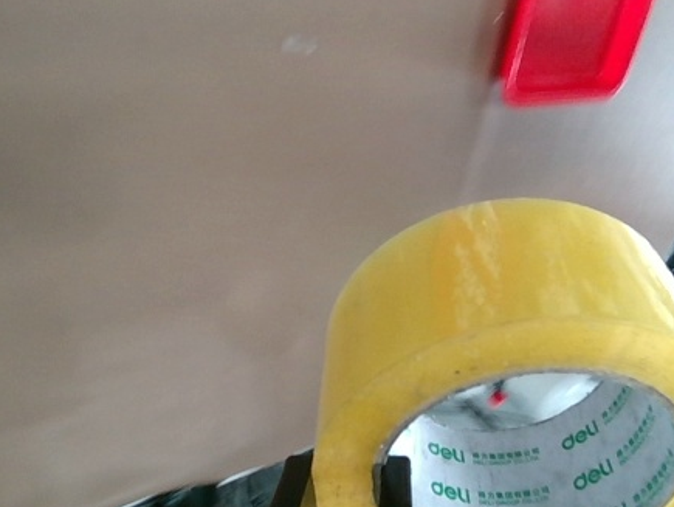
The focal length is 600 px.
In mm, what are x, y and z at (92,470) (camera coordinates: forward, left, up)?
(745, 295, -263)

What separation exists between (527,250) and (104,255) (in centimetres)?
54.9

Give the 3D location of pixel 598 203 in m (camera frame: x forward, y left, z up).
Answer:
(1.088, -0.490, 0.093)

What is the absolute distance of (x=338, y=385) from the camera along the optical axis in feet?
0.46

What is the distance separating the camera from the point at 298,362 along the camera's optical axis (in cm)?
85.1

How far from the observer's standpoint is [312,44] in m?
0.61

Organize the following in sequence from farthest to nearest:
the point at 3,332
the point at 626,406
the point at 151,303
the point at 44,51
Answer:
1. the point at 151,303
2. the point at 3,332
3. the point at 44,51
4. the point at 626,406

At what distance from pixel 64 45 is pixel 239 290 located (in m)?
0.33

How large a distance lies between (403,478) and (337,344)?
0.120 feet

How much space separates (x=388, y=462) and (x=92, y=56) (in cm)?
47.1

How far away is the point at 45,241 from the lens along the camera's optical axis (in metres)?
0.57

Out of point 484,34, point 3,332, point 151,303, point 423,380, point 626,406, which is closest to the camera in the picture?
point 423,380

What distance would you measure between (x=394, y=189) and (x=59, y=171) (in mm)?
393

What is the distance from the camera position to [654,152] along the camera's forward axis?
3.619ft

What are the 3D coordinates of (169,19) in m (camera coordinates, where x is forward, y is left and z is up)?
(0.531, 0.143, 0.201)

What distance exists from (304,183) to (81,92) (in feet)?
0.83

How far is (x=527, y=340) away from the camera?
0.12 meters

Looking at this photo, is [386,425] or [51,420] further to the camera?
[51,420]

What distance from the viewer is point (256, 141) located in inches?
25.04

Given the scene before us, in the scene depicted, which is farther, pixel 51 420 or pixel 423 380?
pixel 51 420

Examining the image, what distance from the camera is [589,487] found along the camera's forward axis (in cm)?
17.6

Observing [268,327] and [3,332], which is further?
[268,327]

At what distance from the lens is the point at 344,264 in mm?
800
